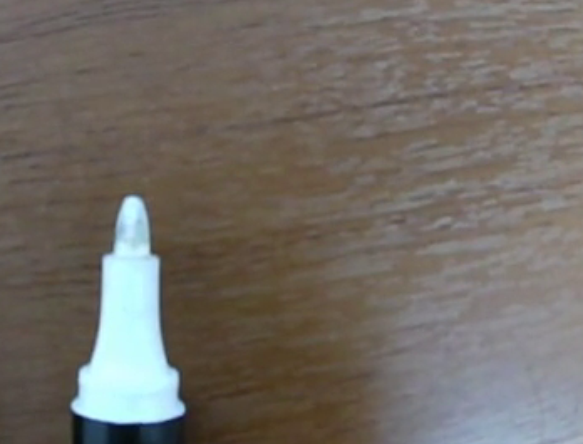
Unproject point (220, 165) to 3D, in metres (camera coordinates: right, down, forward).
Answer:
(-0.010, -0.008, 0.095)

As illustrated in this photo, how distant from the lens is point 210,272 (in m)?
0.095

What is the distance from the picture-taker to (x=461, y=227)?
0.317 feet

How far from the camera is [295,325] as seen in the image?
9.5 centimetres

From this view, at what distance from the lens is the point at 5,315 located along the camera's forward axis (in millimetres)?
93

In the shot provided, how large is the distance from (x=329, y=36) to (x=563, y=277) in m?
0.048

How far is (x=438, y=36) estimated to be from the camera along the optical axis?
9.7 cm

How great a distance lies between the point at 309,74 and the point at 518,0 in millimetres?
34

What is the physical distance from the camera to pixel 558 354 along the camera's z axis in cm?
9.7

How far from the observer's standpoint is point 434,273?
0.316 ft

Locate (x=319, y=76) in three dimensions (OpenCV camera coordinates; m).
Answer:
(0.004, -0.020, 0.096)

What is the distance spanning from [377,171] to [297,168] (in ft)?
0.036

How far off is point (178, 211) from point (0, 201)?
0.025 metres

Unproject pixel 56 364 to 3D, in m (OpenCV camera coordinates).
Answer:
(-0.032, 0.020, 0.094)

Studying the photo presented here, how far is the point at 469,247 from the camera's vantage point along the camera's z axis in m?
0.097

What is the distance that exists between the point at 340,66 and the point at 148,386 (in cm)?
4.9

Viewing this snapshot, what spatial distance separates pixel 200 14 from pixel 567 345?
0.071 metres

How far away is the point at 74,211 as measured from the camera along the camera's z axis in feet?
0.309
